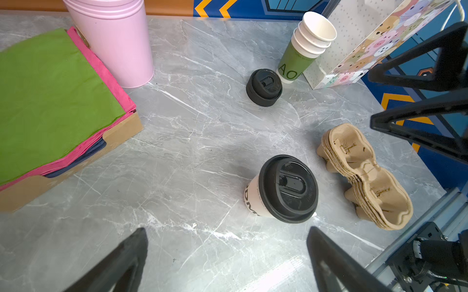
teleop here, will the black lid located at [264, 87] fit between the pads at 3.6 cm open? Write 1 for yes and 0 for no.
0

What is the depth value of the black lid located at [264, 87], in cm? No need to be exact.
39 cm

